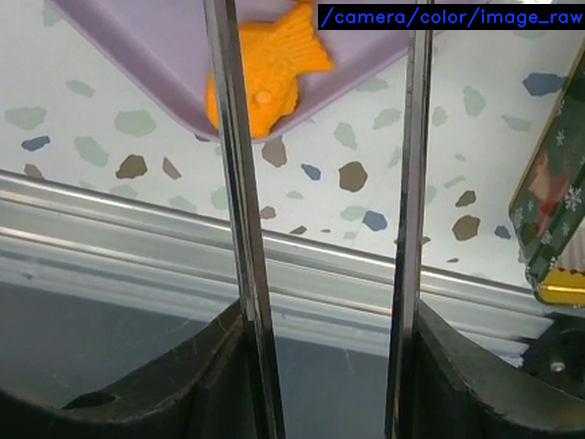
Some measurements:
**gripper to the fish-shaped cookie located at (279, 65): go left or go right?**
left

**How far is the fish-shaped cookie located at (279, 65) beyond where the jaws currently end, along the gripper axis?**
approximately 0.100 metres

